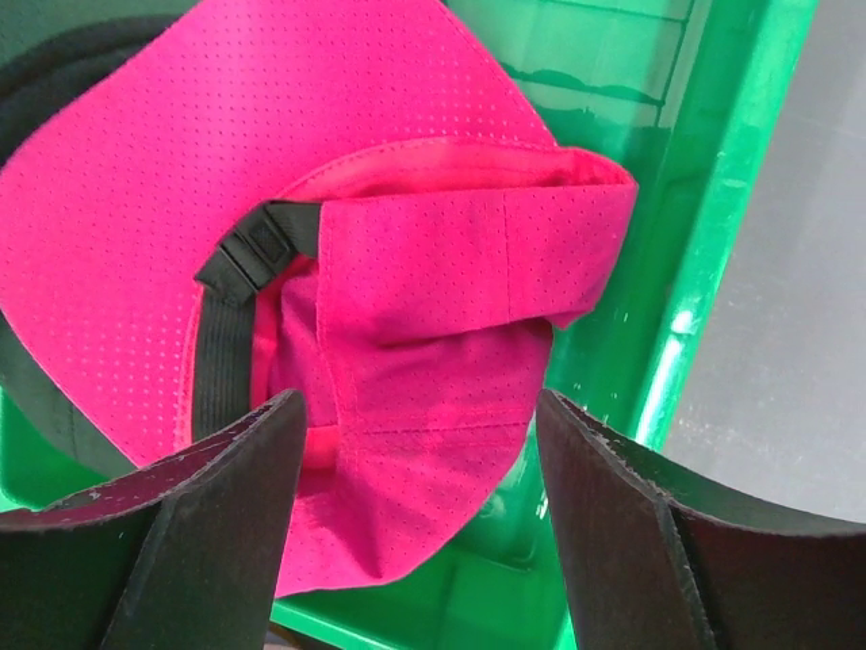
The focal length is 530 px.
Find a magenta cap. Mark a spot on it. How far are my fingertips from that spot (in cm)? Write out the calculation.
Where the fingertips would meet: at (419, 401), depth ≈ 14.9 cm
Magenta cap: at (406, 312), depth ≈ 17.8 cm
Forward = object depth − fingertip depth = 17.8 − 14.9 = 2.9 cm
Right of the fingertips ≈ -0.5 cm
Down from the fingertips ≈ -2.6 cm
Straight-line distance = √(forward² + right² + down²) = √(2.9² + (-0.5)² + (-2.6)²) = 3.9 cm
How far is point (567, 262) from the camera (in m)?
0.166
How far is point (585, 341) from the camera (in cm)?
21.0
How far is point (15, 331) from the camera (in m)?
0.164
